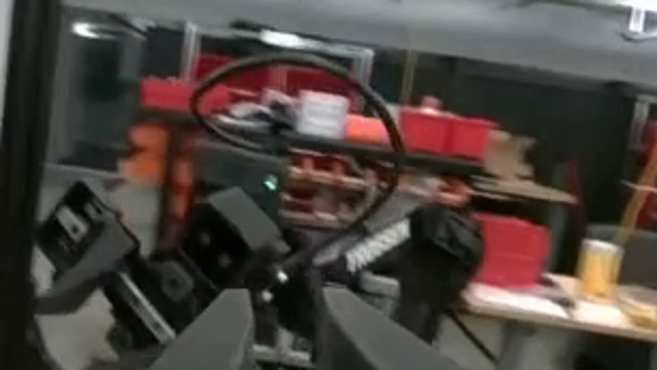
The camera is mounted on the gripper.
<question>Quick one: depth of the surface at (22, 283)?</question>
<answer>2.0 feet</answer>
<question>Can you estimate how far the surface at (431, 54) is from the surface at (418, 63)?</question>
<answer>0.4 feet</answer>
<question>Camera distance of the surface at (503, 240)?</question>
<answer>8.4 feet</answer>
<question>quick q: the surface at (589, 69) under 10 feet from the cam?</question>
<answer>no</answer>
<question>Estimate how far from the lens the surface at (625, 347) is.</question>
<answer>8.9 feet</answer>
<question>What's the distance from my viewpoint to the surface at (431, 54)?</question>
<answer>16.1 feet</answer>
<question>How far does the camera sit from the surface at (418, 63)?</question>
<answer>16.0 feet</answer>
